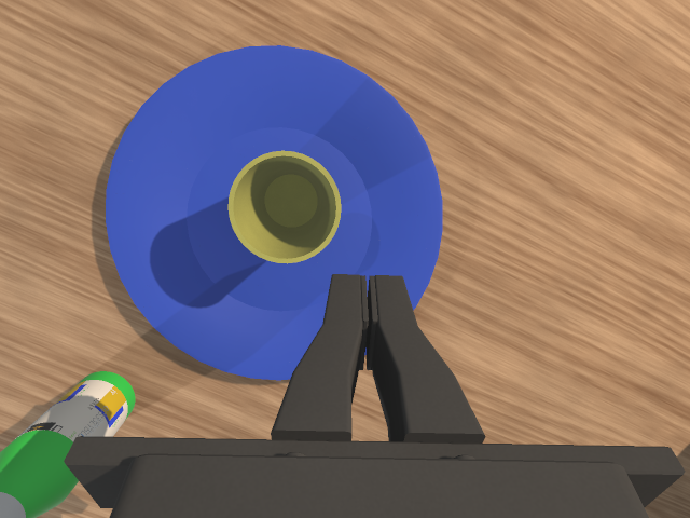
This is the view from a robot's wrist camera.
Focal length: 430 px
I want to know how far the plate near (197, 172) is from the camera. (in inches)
12.7 inches
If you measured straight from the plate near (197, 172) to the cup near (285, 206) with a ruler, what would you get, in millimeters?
70 millimeters
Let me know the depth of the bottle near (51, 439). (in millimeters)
263 millimeters
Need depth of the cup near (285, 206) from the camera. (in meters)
0.328 meters
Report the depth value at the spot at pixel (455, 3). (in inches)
12.5 inches
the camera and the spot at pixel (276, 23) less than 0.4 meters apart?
Yep
